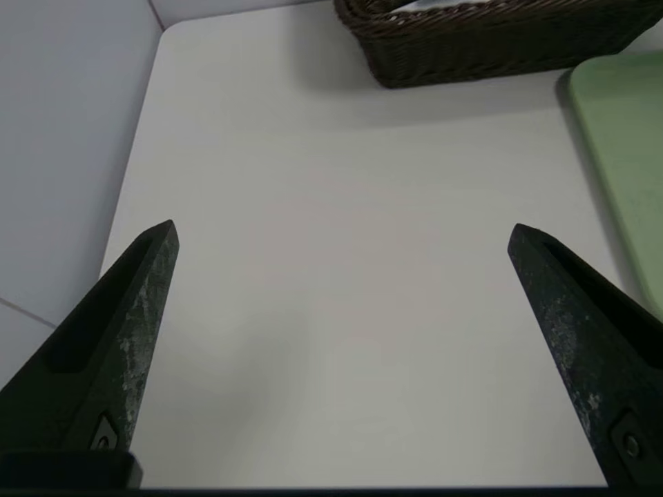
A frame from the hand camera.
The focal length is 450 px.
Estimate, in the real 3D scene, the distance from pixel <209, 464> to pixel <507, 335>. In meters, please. 0.226m
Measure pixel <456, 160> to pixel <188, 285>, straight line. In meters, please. 0.256m
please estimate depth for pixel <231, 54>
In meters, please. 0.510m
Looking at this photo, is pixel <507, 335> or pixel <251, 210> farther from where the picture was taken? pixel <251, 210>
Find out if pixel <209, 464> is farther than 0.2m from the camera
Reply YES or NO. YES
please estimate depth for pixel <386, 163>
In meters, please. 0.405m
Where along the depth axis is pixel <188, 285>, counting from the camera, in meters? 0.368m
